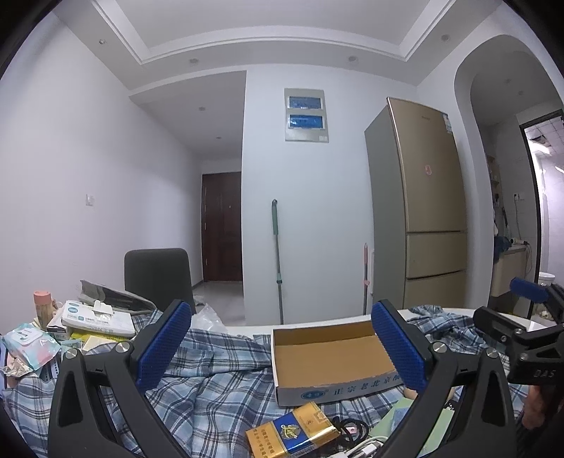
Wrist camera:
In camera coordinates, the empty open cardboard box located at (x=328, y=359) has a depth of 0.34 m.
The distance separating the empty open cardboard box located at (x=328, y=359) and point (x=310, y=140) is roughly 1.49 m.
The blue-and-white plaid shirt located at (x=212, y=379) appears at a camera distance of 0.27 m.
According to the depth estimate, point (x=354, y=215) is 1.50 m from the camera.
